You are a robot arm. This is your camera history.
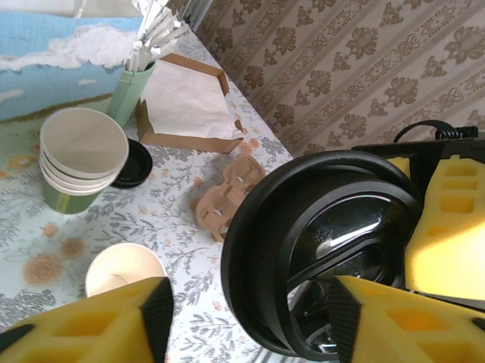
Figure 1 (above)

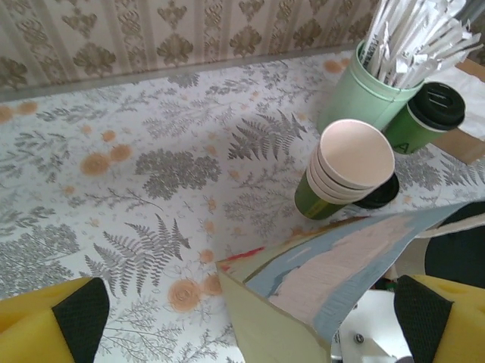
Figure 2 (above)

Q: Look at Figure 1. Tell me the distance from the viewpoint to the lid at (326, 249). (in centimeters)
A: About 10.8 cm from the camera.
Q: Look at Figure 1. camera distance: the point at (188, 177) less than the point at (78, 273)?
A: no
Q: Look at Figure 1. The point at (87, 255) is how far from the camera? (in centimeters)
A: Maybe 41.5 cm.
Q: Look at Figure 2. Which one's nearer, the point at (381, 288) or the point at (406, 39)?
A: Going with the point at (381, 288).
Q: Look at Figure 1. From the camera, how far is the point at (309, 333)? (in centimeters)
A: Depth: 11.1 cm.
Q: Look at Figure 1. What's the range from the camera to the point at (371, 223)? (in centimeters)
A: Roughly 11.0 cm from the viewpoint.
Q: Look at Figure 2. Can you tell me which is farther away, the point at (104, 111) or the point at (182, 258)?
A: The farther one is the point at (104, 111).
